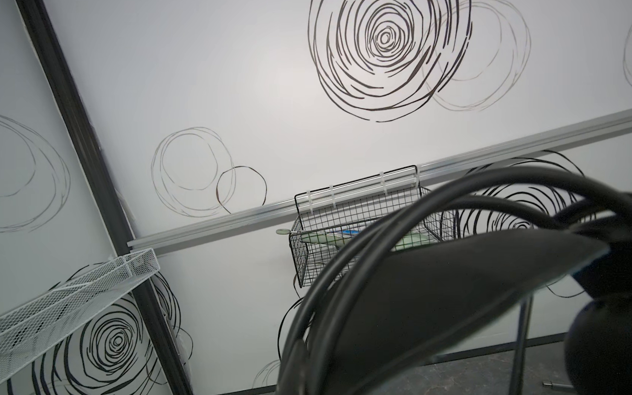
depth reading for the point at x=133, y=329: 22.9 inches
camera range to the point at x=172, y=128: 22.5 inches
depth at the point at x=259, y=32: 20.7 inches
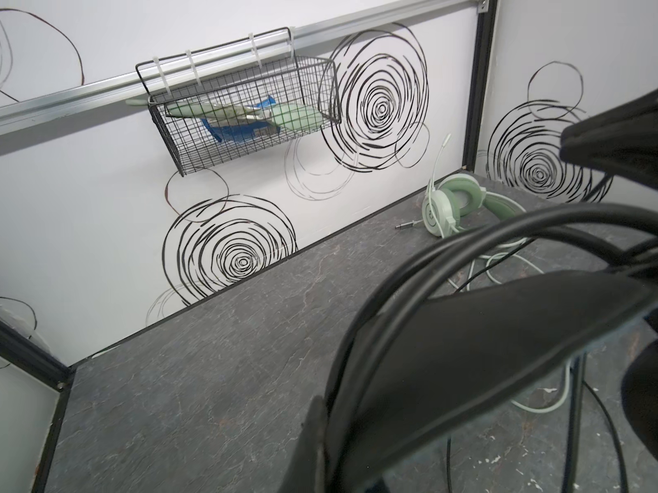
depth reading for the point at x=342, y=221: 31.3 inches
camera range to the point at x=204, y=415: 17.7 inches
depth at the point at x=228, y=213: 25.5 inches
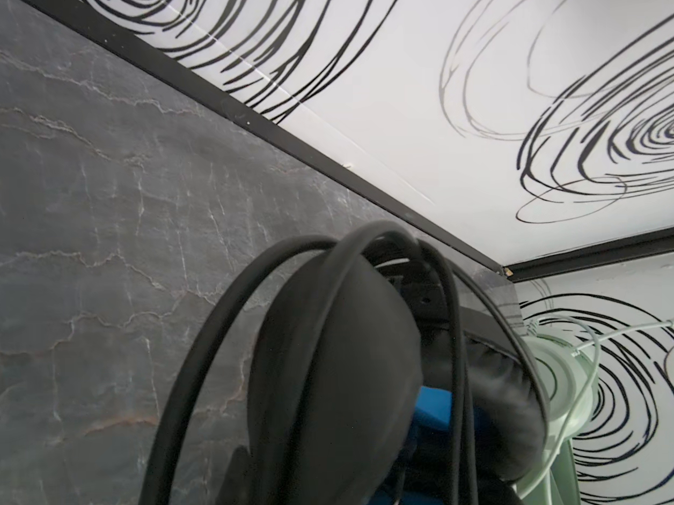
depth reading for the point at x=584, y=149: 17.2 inches
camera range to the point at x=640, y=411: 26.0 inches
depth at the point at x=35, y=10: 5.8 inches
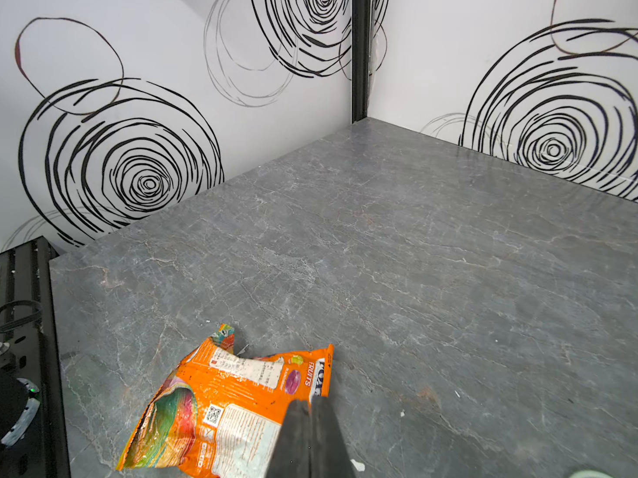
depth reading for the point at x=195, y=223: 18.5 inches
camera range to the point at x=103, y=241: 17.8 inches
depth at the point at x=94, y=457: 9.4 inches
